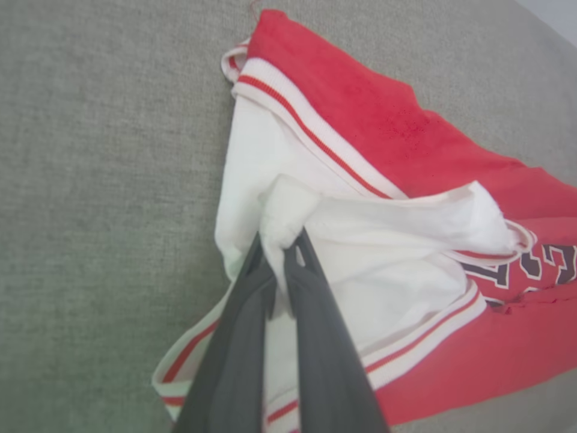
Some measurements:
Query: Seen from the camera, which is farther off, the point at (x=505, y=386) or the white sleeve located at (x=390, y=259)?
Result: the point at (x=505, y=386)
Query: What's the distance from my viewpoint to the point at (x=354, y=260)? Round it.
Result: ~13 cm
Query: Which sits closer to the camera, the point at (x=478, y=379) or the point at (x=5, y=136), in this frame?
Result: the point at (x=5, y=136)
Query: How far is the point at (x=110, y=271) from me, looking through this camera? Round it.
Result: ~11 cm
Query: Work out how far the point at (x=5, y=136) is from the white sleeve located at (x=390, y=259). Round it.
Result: ~16 cm
